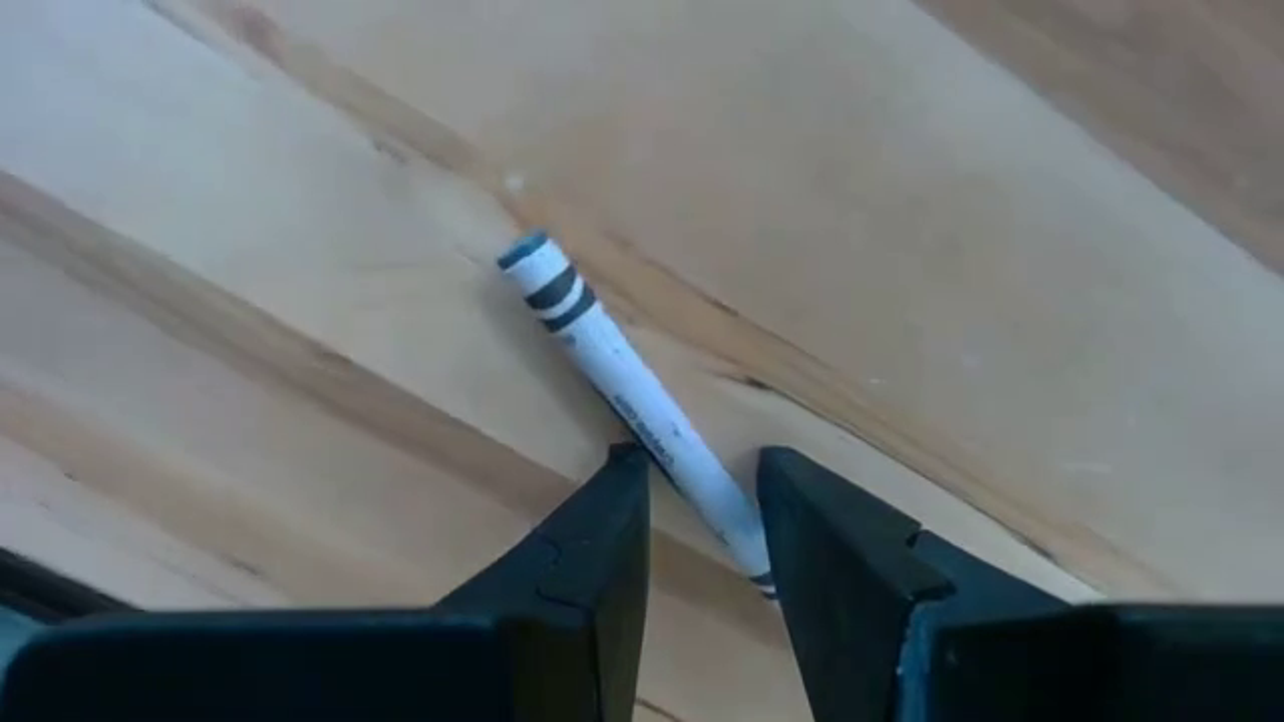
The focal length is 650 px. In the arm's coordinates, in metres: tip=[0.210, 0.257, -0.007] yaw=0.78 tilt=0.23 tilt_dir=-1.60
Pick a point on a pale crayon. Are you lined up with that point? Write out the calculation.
Pale crayon: pixel (604, 349)
Spot straight below the gripper: (717, 470)
Gap right in the image ≈ -0.018 m
Gap up in the image ≈ 0.023 m
Image right, in the arm's axes = (cos(yaw), sin(yaw)) = (cos(0.78), sin(0.78)) = (0.711, 0.703)
Image up, in the arm's axes = (-sin(yaw), cos(yaw)) = (-0.703, 0.711)
Move = gap right · image right + gap up · image up = -0.018 · (0.711, 0.703) + 0.023 · (-0.703, 0.711) = (-0.029, 0.004) m
Goal = tip + move = (0.210, 0.257) + (-0.029, 0.004) = (0.181, 0.261) m
Distance to move = √((-0.029)² + 0.004²) = 0.029 m
Lined up (within 0.02 m)? 0.029 ≥ 0.02, so no
